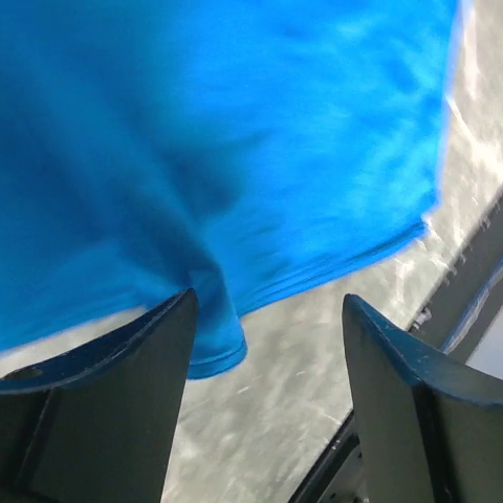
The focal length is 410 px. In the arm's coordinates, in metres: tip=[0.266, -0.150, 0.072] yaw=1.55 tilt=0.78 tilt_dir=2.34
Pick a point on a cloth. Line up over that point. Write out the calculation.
Cloth: pixel (240, 151)
Spot straight below the gripper: (202, 254)
Gap right in the picture: about 0.022 m
Gap up in the picture: about 0.046 m
Picture right, in the arm's axes = (cos(yaw), sin(yaw)) = (cos(1.55), sin(1.55)) = (0.021, 1.000)
Picture up, in the arm's axes = (-sin(yaw), cos(yaw)) = (-1.000, 0.021)
Move = gap right * picture right + gap up * picture up = 0.022 * (0.021, 1.000) + 0.046 * (-1.000, 0.021) = (-0.046, 0.023) m
Target = tip + move = (0.266, -0.150) + (-0.046, 0.023) = (0.220, -0.127) m
Length of the move = sqrt((-0.046)^2 + 0.023^2) = 0.051 m
Lined up before the move (within 0.02 m)? 0.051 >= 0.02, so no
